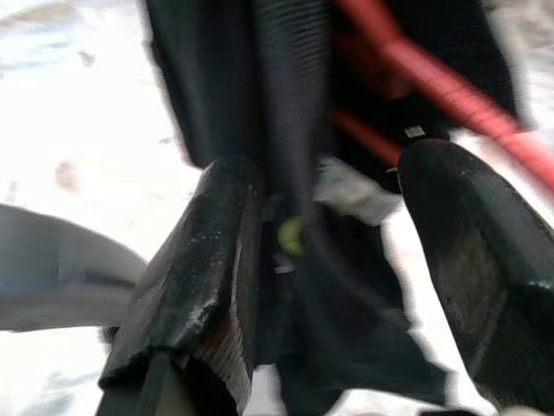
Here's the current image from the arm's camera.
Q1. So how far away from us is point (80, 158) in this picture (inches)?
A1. 42.3 in

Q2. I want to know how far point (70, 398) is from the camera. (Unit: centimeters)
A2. 80.6 cm

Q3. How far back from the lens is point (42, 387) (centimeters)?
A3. 82.0 cm

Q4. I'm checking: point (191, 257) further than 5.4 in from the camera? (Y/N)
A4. N

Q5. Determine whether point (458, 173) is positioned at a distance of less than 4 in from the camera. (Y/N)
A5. Y

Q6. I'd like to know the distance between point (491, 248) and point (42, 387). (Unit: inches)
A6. 38.0 in

